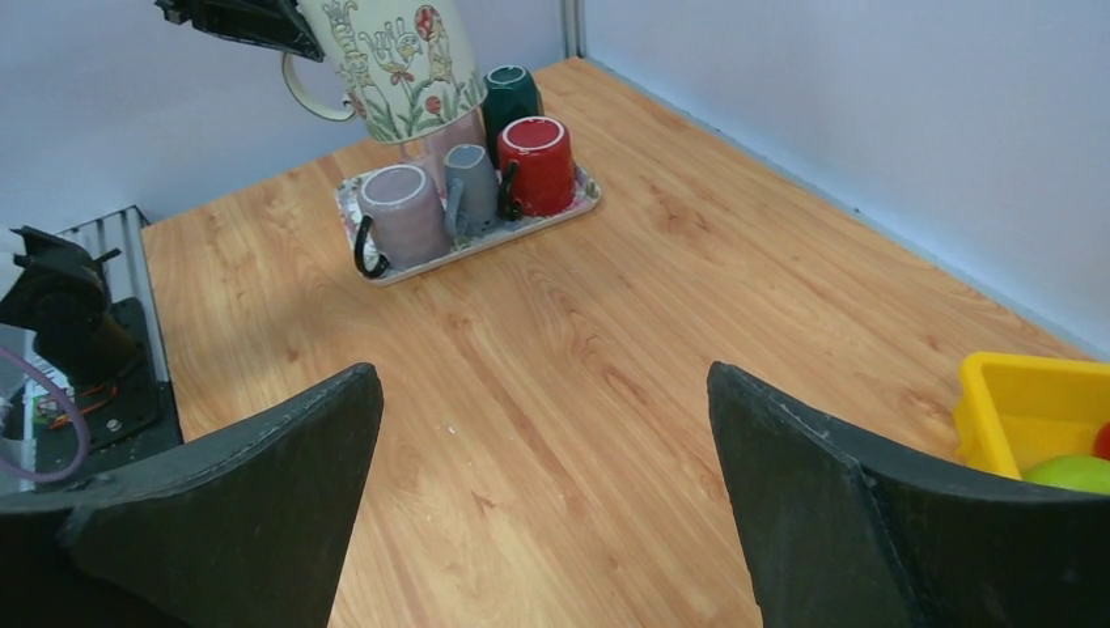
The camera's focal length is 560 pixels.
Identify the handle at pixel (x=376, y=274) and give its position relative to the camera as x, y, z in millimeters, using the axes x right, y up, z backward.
-191, 41, -619

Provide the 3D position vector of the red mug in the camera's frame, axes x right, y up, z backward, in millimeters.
-18, 191, -629

